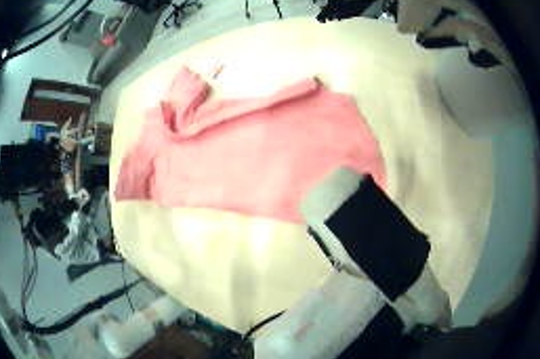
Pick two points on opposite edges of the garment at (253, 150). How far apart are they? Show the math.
Physical span: about 19.7 cm
Endpoints: (245, 213), (261, 96)
Span in the image = sqrt((261 - 245)^2 + (213 - 96)^2) = 118 px
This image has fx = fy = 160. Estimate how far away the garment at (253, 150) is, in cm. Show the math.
Distance = focal length * physical span / span in the image = 160 * 19.7 / 118 = 26.7 cm
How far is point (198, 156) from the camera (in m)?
0.314
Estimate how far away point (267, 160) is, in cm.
26.4
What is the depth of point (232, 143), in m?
0.285
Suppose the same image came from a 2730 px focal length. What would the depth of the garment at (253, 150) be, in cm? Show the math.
Distance = focal length * physical span / span in the image = 2730 * 19.7 / 118 = 455.8 cm
